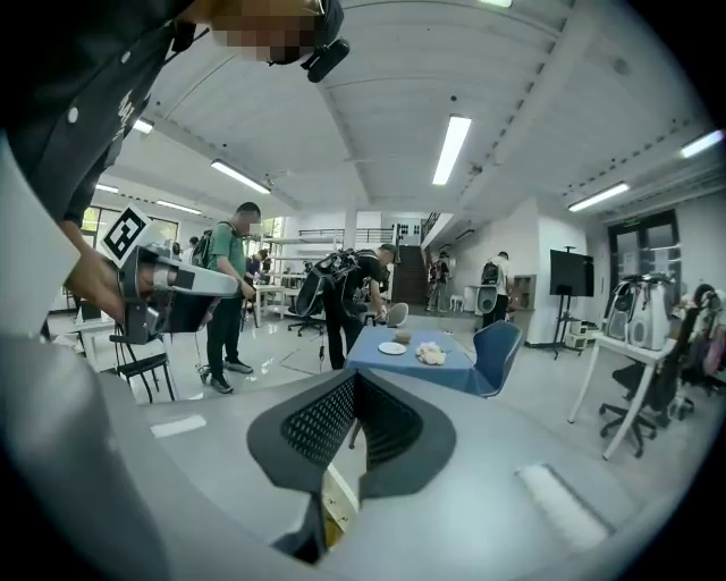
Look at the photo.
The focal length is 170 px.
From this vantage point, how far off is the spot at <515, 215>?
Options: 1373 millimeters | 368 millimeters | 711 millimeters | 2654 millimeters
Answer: 2654 millimeters
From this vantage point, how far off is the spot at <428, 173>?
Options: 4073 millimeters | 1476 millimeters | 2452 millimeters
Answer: 2452 millimeters
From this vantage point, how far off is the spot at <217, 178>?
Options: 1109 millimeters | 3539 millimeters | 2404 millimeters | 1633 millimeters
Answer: 2404 millimeters
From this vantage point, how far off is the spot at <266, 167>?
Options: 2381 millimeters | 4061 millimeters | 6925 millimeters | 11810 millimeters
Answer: 2381 millimeters
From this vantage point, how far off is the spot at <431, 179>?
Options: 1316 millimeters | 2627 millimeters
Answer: 2627 millimeters
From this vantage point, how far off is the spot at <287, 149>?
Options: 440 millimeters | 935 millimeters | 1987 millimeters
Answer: 1987 millimeters
